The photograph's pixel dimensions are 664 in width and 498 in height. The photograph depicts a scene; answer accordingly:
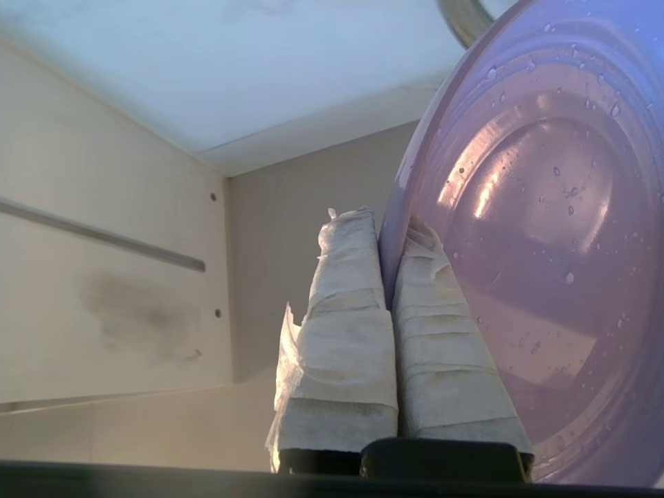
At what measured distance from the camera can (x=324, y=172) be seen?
0.619 metres

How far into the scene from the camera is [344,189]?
62.6 cm

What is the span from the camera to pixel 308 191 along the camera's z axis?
0.616 meters

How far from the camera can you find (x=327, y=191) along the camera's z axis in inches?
24.46
